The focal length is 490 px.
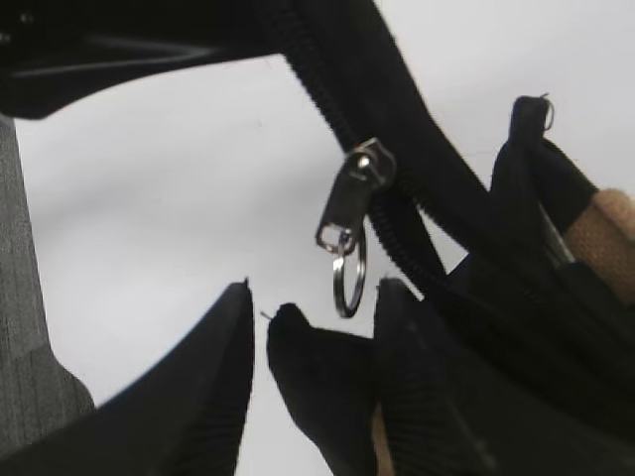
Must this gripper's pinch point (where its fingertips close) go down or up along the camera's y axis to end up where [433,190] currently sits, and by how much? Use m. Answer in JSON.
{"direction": "up", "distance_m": 0.032}

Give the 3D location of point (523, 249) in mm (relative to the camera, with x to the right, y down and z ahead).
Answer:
(50, 7, 121)

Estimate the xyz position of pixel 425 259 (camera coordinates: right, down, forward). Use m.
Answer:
(0.025, 0.009, 0.117)

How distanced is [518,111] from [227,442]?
11.8 cm

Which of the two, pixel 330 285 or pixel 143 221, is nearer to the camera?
pixel 330 285

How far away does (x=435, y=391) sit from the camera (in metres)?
0.07

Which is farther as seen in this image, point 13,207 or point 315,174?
point 13,207

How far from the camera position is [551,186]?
0.14m

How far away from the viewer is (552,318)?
114 millimetres

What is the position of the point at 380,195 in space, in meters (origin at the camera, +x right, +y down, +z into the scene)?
(0.014, -0.006, 0.112)

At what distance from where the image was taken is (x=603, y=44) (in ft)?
1.14

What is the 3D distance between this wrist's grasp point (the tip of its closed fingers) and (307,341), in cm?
0.9

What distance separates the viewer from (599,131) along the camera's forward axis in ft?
1.05

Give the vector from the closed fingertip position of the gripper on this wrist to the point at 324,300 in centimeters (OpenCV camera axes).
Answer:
(0.5, 2.8, 20.0)

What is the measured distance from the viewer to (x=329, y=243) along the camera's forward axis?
0.377 ft

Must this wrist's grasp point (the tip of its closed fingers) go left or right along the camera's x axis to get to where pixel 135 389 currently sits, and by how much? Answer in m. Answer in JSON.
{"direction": "left", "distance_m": 0.027}

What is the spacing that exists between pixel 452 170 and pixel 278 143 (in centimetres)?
28.4

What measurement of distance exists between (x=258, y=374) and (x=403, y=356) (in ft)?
0.78

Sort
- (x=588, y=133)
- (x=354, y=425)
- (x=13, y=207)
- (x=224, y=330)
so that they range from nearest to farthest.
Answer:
(x=224, y=330)
(x=354, y=425)
(x=588, y=133)
(x=13, y=207)

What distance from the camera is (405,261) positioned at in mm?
116

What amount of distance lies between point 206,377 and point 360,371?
0.177 ft

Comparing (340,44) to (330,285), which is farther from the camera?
(330,285)

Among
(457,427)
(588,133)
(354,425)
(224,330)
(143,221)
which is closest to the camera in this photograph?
(457,427)

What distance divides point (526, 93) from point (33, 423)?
4.190 ft

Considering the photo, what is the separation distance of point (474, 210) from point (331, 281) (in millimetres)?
215

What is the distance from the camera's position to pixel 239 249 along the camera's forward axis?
13.97 inches

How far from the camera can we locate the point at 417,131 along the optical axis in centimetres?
10.9
